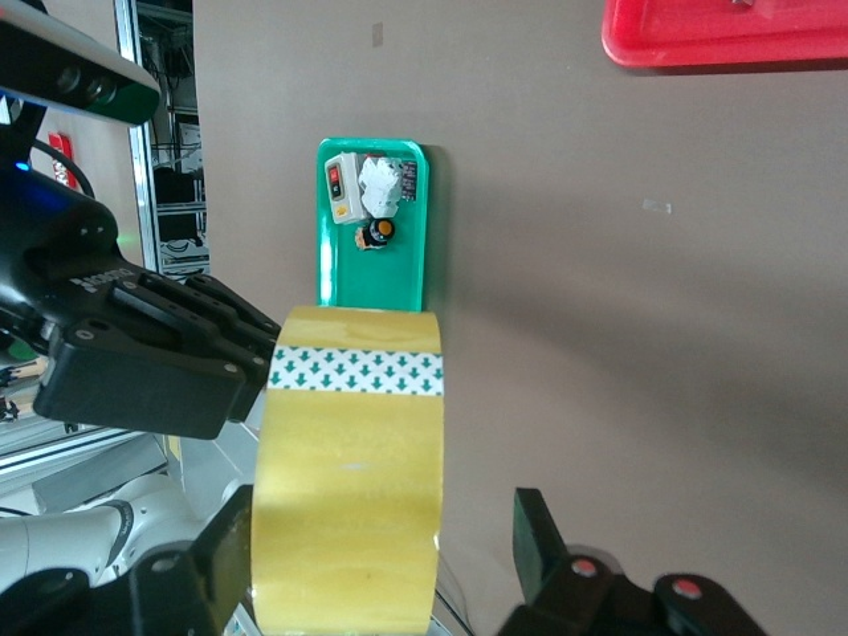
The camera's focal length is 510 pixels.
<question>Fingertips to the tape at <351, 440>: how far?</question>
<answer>The gap is 4.1 cm.</answer>
